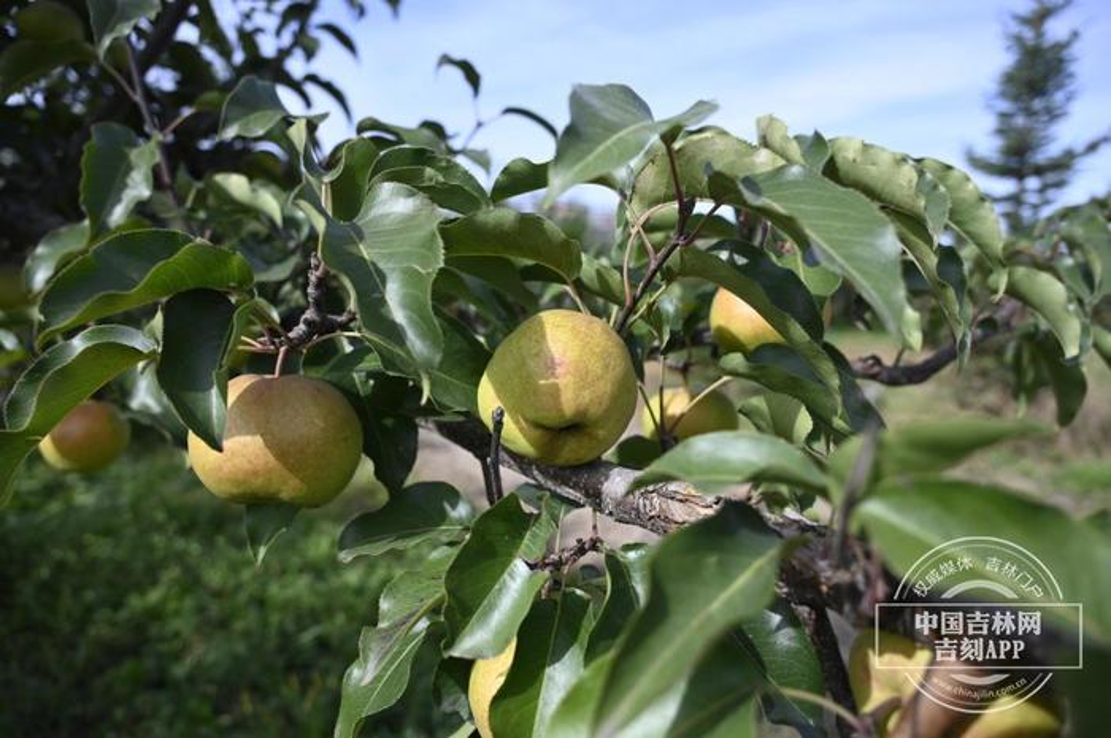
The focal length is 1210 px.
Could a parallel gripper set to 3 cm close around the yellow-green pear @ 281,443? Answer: no
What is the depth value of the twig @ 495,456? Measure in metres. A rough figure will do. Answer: I'd estimate 0.46 m.
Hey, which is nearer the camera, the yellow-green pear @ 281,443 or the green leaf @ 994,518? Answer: The green leaf, I think.
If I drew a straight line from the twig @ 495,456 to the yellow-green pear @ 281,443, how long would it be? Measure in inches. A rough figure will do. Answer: Just about 4 in.
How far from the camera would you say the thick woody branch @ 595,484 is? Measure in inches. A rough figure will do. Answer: It's about 19 in away.
